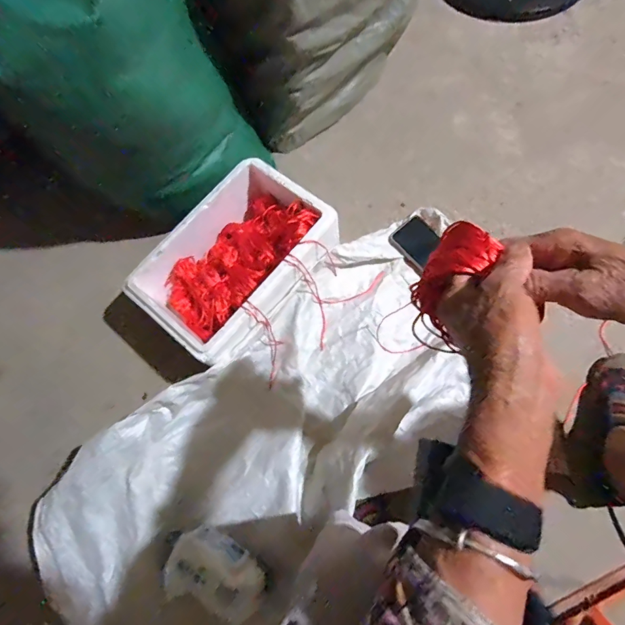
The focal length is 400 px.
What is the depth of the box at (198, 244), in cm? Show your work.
Edges: (306, 190), (166, 332)
Real size: about 37.0 cm
Size in the image = sqrt((306 - 166)^2 + (332 - 190)^2) = 199 px
Distance = focal length * real size / size in the image = 400 * 37.0 / 199 = 74.4 cm
